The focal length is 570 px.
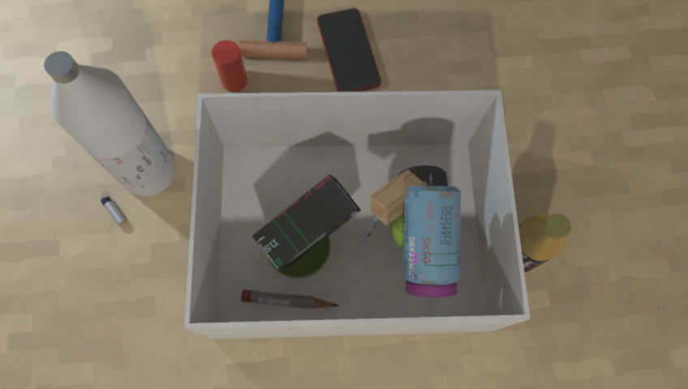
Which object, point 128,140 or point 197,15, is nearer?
point 128,140

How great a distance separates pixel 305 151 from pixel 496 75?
0.349m

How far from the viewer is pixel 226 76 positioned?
0.889 m

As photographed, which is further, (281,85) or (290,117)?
(281,85)

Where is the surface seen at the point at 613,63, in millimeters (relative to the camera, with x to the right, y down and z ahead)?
(461, -224, 975)

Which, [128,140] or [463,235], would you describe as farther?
[463,235]

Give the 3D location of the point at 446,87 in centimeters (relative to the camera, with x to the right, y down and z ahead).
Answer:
(17.1, -17.8, 95.1)

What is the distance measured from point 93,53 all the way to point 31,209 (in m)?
0.278

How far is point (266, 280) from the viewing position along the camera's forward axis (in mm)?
838

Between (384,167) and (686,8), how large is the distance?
2.063 ft

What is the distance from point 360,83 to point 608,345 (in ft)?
1.803

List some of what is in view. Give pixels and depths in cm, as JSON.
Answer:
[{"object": "phone", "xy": [349, 51], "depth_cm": 95.9}, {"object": "bottle", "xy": [109, 124], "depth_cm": 66.0}, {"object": "box", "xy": [306, 223], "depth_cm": 75.0}, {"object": "cylinder", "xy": [230, 66], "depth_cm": 86.1}]

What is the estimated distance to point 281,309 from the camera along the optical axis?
32.51 inches

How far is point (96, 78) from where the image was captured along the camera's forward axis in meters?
0.636

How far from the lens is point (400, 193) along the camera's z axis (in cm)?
72.8

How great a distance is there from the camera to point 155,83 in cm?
93.9

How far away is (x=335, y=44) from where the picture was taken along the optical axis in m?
0.962

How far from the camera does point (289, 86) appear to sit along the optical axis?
944 mm
